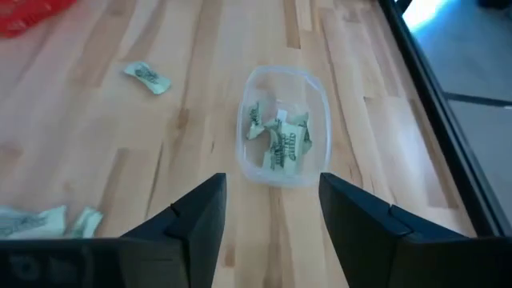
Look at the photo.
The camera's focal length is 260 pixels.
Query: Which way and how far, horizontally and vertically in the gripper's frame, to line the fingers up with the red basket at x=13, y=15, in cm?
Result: 30.7 to the left; 9.0 up
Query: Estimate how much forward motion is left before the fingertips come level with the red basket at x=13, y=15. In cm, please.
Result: 25.7
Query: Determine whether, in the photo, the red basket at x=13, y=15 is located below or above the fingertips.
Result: above
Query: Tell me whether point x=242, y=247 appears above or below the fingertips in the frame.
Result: below
